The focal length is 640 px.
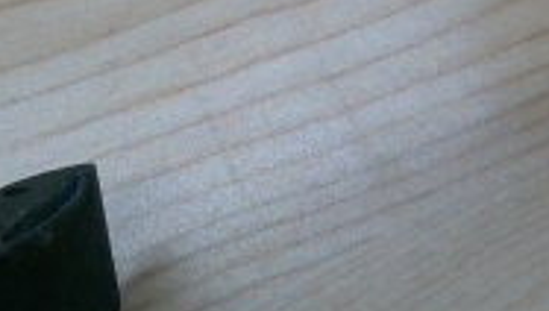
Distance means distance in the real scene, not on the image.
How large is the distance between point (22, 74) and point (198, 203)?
0.134 feet

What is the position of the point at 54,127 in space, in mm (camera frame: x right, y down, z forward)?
(-36, -4, 113)

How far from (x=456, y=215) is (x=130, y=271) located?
0.165ft

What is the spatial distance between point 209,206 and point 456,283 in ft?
0.131

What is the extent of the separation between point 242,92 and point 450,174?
38mm

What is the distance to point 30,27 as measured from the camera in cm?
12.4

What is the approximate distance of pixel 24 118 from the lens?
0.377ft

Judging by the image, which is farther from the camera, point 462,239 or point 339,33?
point 339,33

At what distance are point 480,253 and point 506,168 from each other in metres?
0.015

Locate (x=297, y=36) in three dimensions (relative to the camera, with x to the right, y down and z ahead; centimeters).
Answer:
(0.5, -2.1, 11.6)

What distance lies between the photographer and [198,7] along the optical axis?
122 mm

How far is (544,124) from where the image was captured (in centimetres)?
10.1

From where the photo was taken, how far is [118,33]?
12.1 cm

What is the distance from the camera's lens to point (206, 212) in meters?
0.102

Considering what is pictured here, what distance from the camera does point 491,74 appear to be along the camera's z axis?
10.7 centimetres

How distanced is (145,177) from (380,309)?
0.043 metres

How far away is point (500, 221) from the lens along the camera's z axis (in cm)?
9.5

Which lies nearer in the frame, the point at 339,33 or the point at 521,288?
the point at 521,288

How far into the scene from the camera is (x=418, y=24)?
0.373 ft

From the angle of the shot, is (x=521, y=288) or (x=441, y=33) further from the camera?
(x=441, y=33)

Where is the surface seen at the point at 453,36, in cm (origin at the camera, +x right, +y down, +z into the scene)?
(3.2, -2.1, 11.1)
